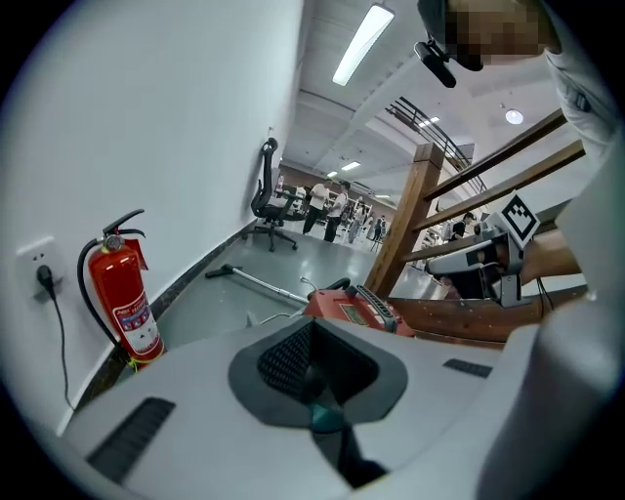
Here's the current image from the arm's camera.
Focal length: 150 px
The surface at (246, 235) or the surface at (349, 141), farther from camera? Answer in a sentence. Between the surface at (246, 235) and the surface at (349, 141), the one lying at greater depth is the surface at (349, 141).
distance camera the surface at (437, 285)
Answer in metres. Answer in a sentence. From where the picture was taken, the surface at (437, 285) is about 2.51 metres away.
At what distance from the camera does the surface at (268, 314) appear in metres? Answer in a sentence. The surface at (268, 314) appears at a camera distance of 0.71 metres.
Could you estimate how far the surface at (375, 225) is from the camera in metres? Answer in a sentence. The z-distance from the camera to the surface at (375, 225) is 5.26 metres.
Using depth, how far is the surface at (349, 141) from the surface at (346, 138) in metres? Answer in a sentence. The estimated distance from the surface at (346, 138) to the surface at (349, 141) is 0.43 metres.
